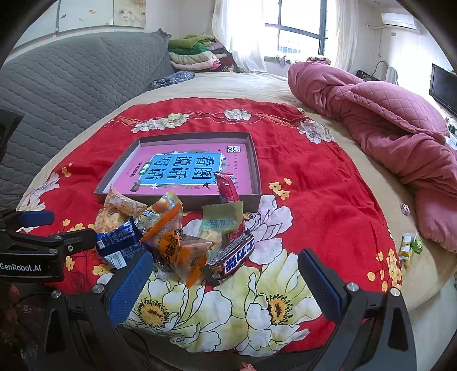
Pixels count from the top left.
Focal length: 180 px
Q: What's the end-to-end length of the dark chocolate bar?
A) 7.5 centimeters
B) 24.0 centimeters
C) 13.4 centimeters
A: A) 7.5 centimeters
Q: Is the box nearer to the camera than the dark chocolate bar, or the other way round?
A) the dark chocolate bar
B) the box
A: A) the dark chocolate bar
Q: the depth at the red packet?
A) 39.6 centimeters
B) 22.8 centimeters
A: B) 22.8 centimeters
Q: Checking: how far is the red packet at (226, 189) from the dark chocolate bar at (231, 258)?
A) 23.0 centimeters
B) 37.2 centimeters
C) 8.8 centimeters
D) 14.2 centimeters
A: C) 8.8 centimeters
